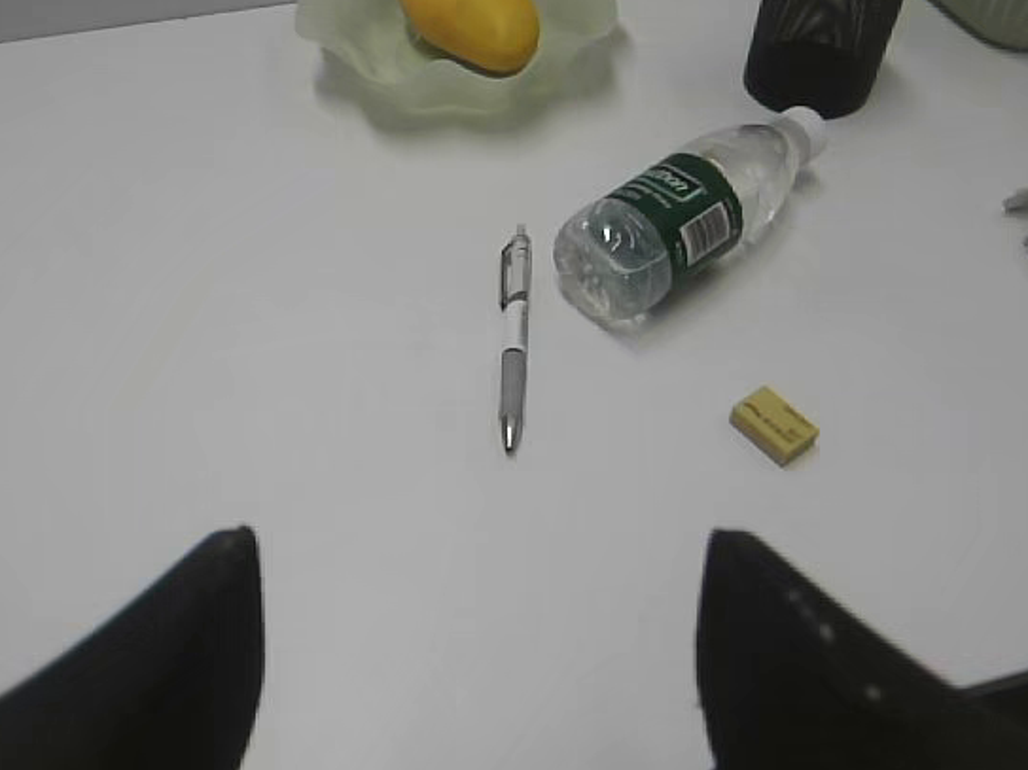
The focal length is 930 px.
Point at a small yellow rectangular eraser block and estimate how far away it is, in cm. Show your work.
Position in the image: (773, 426)
Endpoints: (743, 399), (803, 451)
Size in pixels = sqrt((803 - 743)^2 + (451 - 399)^2) = 79 px
Actual size: about 3.4 cm
Depth = focal length * actual size / size in pixels = 930 * 3.4 / 79 = 40.0 cm
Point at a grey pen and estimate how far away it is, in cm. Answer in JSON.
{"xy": [517, 256], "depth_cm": 49.3}
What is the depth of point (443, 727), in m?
0.343
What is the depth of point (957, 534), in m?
0.390
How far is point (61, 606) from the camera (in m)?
0.378
